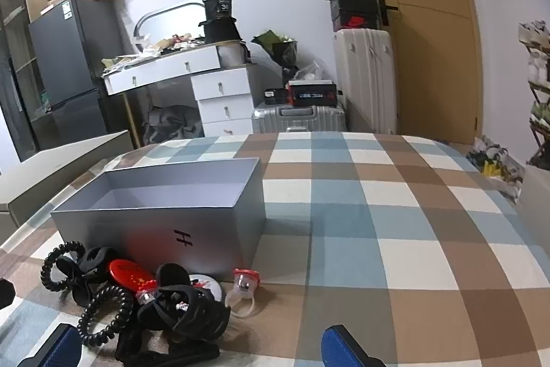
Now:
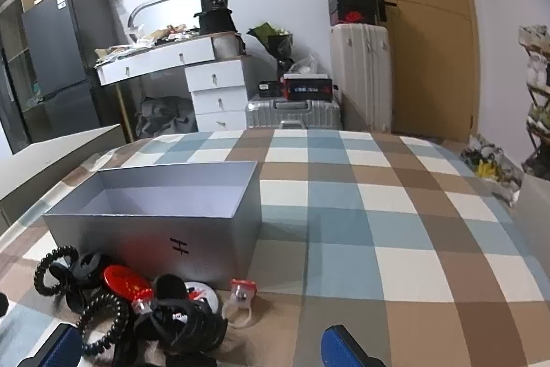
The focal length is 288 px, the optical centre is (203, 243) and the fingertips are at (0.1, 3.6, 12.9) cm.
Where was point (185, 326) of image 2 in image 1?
[187, 311]
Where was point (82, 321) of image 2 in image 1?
[87, 314]
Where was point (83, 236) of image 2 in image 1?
[89, 231]
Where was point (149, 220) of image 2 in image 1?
[154, 213]
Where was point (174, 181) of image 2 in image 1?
[178, 179]
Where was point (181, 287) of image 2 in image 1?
[184, 277]
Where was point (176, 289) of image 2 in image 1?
[179, 277]
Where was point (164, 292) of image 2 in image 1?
[167, 279]
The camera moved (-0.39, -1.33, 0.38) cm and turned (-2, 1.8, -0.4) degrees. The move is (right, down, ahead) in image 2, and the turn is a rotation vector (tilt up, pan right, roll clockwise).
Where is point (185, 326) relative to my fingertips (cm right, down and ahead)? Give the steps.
In image 1: (187, 311)
Lens distortion: small
Without the rotation = (187, 311) rotated by (2, -1.8, 0.4) degrees = (178, 300)
Shift in y = 300 - 326 = -26 px
Pixels from centre = 300 - 243 = 57 px
Depth = (focal length × move down - pixels from centre × move ahead) / shift = (288 × (-1.33) - 57 × 0.38) / (-26) = (-383.04 - 21.66) / (-26) = -404.7 / (-26) = 15.6 cm
Right of the camera = (x - centre x) × depth / focal length = (185 - 203) × 15.6 / 288 = -1.0 cm
Down from the camera = (y - centre y) × depth / focal length = (326 - 243) × 15.6 / 288 = 4.5 cm
From the fingertips = (right, down, depth) - fingertips = (-1.0, 4.5, 15.6) - (0.1, 3.6, 12.9) = (-1.1, 0.9, 2.7) cm
Between the fingers? no
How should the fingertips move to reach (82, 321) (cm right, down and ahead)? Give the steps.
In image 1: (87, 314)
Lens distortion: too large to triangulate
Depth ≈ 20.2 cm
Right of the camera ≈ -9.3 cm
Down from the camera ≈ 6.1 cm
From the fingertips = (right, down, depth) - fingertips = (-9.3, 6.1, 20.2) - (0.1, 3.6, 12.9) = (-9.4, 2.5, 7.3) cm
Between the fingers? no
